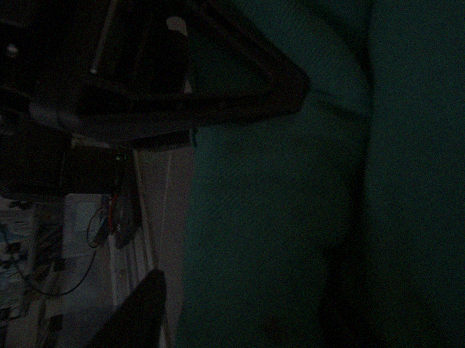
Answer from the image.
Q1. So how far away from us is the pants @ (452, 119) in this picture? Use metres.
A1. 0.059

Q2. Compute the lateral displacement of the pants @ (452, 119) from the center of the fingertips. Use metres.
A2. 0.056 right

